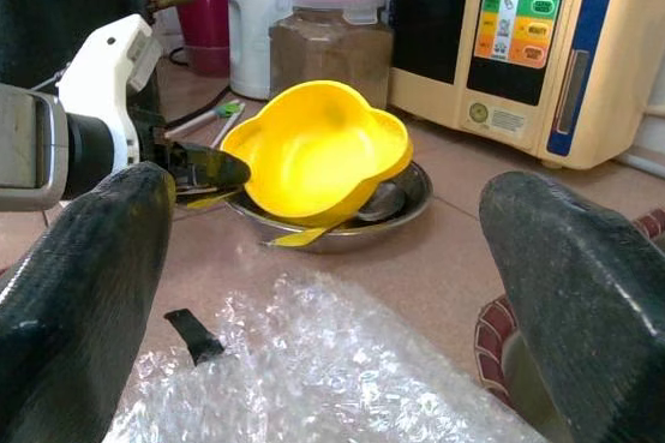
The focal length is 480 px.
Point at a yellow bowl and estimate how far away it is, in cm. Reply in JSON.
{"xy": [319, 150], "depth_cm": 36.7}
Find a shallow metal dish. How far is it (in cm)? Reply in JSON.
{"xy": [357, 234], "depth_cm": 31.8}
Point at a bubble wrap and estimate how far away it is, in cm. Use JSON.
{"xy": [322, 370], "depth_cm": 20.1}
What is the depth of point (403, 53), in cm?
52.4
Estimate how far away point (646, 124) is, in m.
0.487
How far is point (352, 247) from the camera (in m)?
0.331
